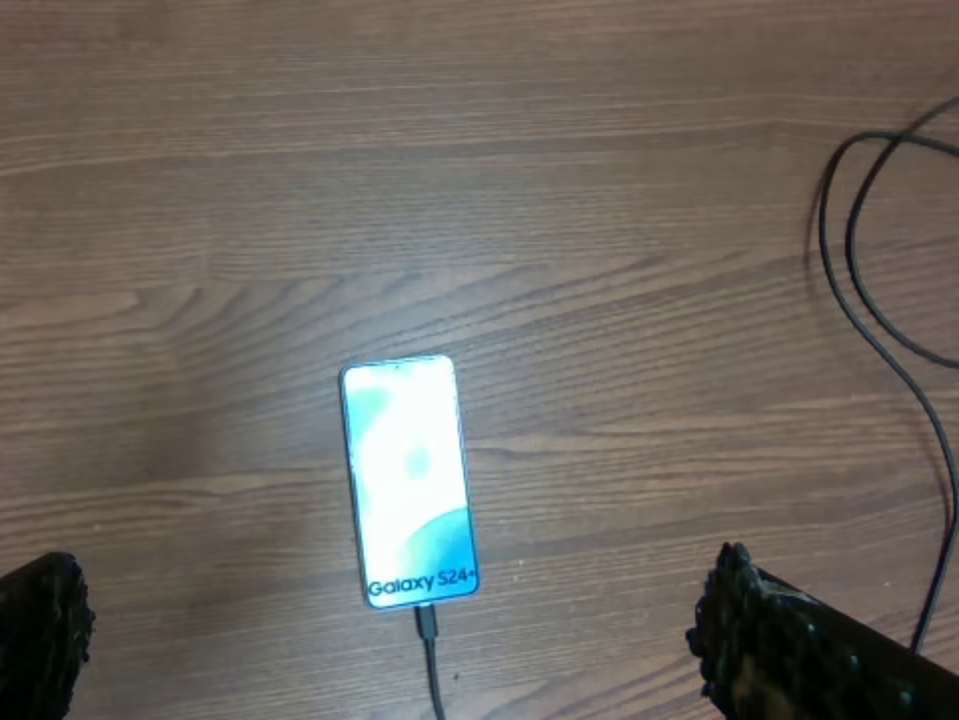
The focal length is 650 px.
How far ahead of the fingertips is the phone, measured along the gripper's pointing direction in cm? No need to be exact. The phone: 29 centimeters.
